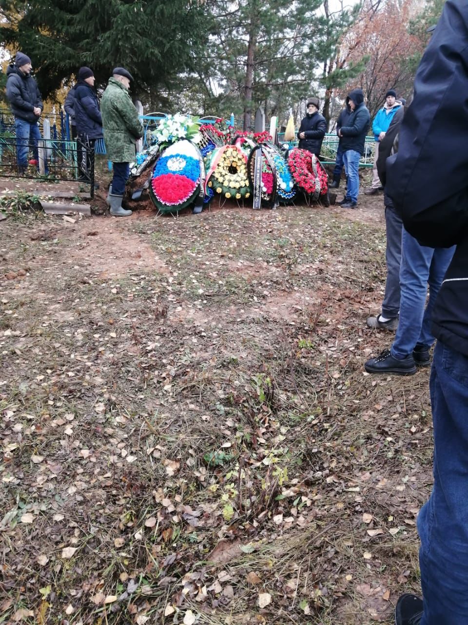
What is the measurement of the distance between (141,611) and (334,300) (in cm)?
341

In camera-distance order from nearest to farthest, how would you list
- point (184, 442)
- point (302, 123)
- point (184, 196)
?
point (184, 442)
point (184, 196)
point (302, 123)

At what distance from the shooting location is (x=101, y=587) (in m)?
2.13

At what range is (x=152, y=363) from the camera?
3516 millimetres

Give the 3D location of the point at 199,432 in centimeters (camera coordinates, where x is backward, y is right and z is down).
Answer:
(-294, -23, 78)

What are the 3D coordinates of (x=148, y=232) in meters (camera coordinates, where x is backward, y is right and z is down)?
(-6.24, -1.17, -1.09)

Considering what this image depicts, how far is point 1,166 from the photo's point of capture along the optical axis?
8.52m

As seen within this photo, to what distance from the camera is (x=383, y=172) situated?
2205 mm

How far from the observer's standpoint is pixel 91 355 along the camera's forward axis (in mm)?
3553

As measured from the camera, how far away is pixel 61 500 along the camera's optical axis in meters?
2.47

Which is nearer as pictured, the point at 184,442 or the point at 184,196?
the point at 184,442

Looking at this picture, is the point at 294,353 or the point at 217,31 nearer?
the point at 294,353

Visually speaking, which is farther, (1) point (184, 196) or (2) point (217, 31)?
(2) point (217, 31)

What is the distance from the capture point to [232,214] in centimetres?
732

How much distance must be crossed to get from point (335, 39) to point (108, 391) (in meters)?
12.9

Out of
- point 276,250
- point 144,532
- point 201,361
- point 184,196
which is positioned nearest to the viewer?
point 144,532

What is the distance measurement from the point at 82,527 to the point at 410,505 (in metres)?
1.68

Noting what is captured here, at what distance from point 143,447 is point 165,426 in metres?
0.20

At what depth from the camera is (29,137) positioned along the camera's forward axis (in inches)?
289

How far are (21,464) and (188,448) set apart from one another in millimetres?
969

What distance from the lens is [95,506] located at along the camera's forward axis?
2.46m

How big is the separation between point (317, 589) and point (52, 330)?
9.26 ft

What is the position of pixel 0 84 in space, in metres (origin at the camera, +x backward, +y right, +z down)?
(-11.03, -5.65, -5.52)
